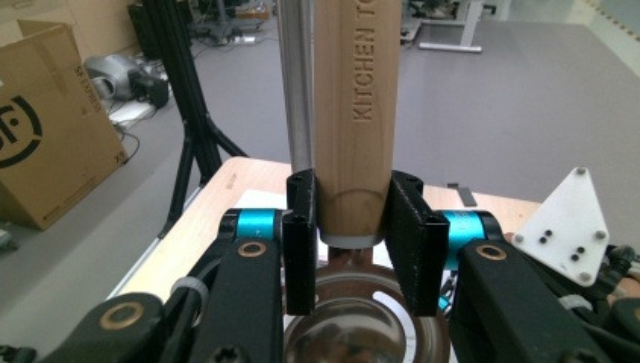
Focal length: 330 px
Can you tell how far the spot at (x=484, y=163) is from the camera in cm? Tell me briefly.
159.8 centimeters or so.

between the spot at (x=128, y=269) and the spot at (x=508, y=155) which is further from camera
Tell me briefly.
The spot at (x=508, y=155) is further away.

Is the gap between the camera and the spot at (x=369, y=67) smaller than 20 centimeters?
Yes.

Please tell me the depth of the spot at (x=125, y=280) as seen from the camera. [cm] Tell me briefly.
About 115.6 centimeters.

